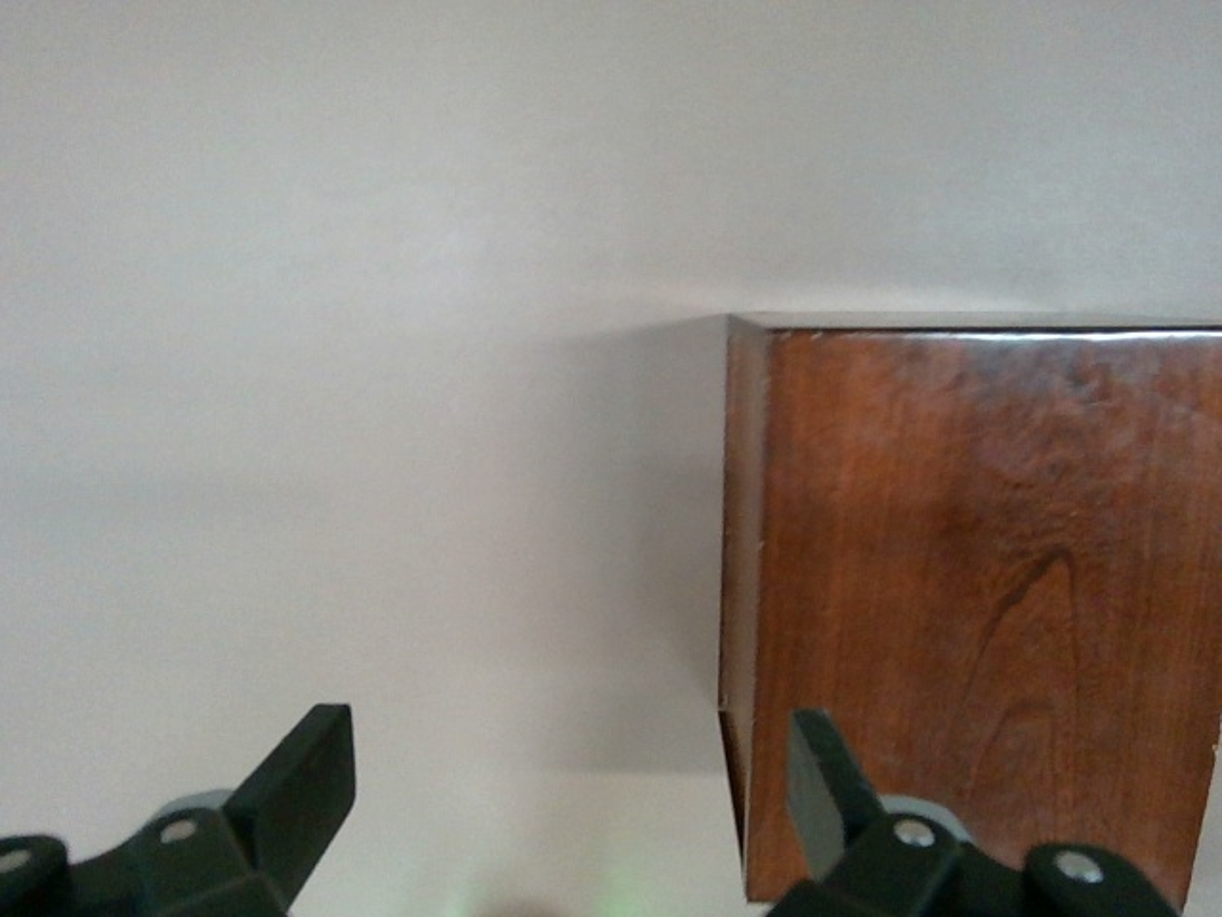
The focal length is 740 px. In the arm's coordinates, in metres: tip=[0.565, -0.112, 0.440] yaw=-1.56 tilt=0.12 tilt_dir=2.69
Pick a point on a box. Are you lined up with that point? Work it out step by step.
Box: pixel (974, 593)
Spot straight below the gripper: (634, 433)
Error right in the picture ≈ 0.188 m
Error up in the picture ≈ -0.055 m
Picture right, in the arm's axes = (cos(yaw), sin(yaw)) = (cos(-1.56), sin(-1.56)) = (0.011, -1.000)
Picture up, in the arm's axes = (-sin(yaw), cos(yaw)) = (1.000, 0.011)
Move = error right × picture right + error up × picture up = 0.188 × (0.011, -1.000) + (-0.055) × (1.000, 0.011) = (-0.053, -0.189) m
Target = tip + move = (0.565, -0.112) + (-0.053, -0.189) = (0.512, -0.301) m
Length of the move = √((-0.053)² + (-0.189)²) = 0.196 m
Lined up (within 0.02 m)? 0.196 ≥ 0.02, so no
